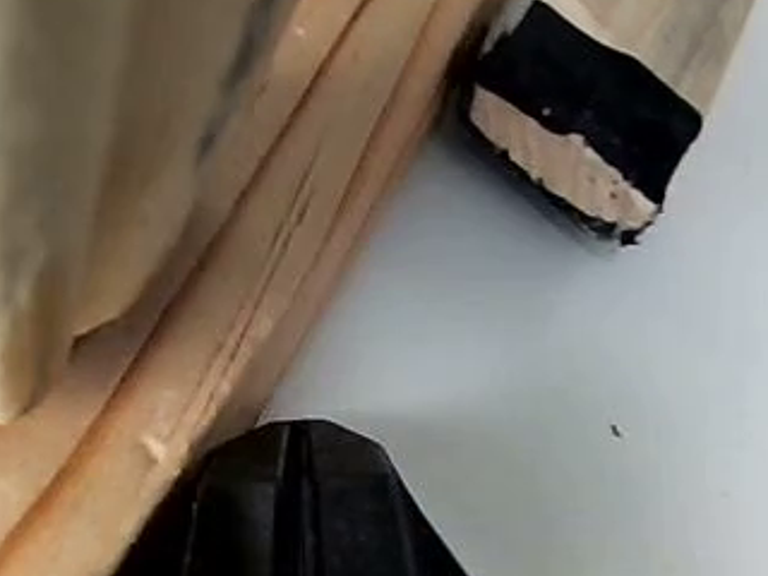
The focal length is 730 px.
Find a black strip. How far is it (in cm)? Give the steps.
Location: (560, 78)
Opposite edges: (504, 37), (682, 155)
Size in the image = sqrt((682 - 504)**2 + (155 - 37)**2) = 214 px
Physical size ~ 3.6 cm
Distance = focal length * physical size / size in the image = 730 * 3.6 / 214 = 12.3 cm
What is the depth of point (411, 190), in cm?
12.2
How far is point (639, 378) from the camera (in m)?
0.12
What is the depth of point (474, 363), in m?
0.11
